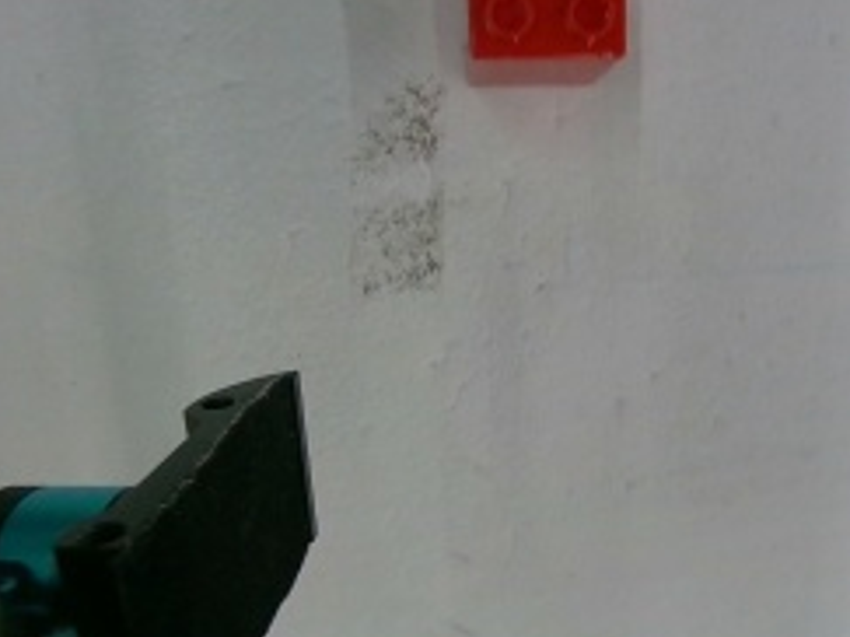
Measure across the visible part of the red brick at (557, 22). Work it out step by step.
Actual span ≈ 3.1 cm
Endpoints: (470, 22), (624, 22)
Span in pixels = 624 - 470 = 154 px
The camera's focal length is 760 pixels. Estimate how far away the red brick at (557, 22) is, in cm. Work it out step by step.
Depth = focal length × actual span / span in pixels = 760 × 3.1 / 154 = 15.3 cm
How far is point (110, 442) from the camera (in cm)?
20.2
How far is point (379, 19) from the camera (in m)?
0.18
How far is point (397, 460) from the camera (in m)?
0.21
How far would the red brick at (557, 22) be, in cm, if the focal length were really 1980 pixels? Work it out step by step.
Depth = focal length × actual span / span in pixels = 1980 × 3.1 / 154 = 39.9 cm
